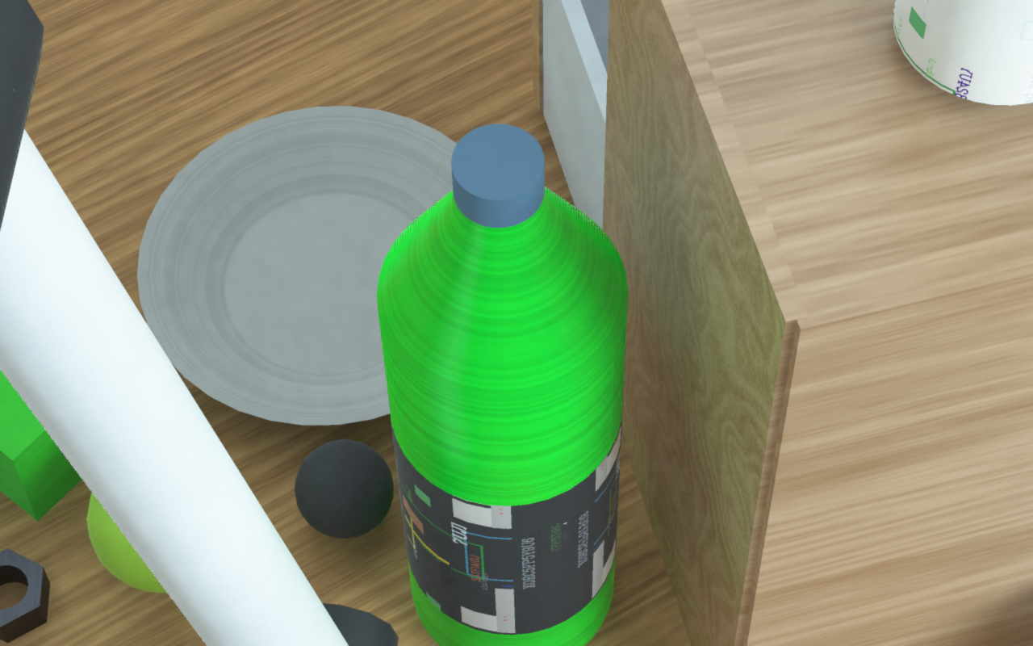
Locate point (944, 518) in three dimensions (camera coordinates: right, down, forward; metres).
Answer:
(0.154, 0.071, 0.853)

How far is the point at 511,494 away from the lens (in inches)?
33.92

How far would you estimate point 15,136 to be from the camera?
574 millimetres

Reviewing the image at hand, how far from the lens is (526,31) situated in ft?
3.876

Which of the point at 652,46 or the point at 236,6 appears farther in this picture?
the point at 236,6

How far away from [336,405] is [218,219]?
122 mm

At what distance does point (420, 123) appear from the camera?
3.687 ft

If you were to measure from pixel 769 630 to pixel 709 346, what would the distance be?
134 mm

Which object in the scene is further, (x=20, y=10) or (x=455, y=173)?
(x=455, y=173)

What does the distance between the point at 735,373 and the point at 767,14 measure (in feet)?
0.394

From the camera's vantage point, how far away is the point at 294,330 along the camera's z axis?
42.80 inches

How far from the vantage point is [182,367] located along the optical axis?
1055 mm

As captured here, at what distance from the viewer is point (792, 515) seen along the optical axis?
816 millimetres

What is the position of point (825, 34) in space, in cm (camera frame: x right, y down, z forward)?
(10.0, -9.3, 76.5)

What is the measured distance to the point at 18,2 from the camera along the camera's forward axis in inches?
22.87

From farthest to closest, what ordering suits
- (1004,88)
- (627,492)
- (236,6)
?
(236,6) > (627,492) > (1004,88)

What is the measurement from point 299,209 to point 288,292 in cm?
4.7
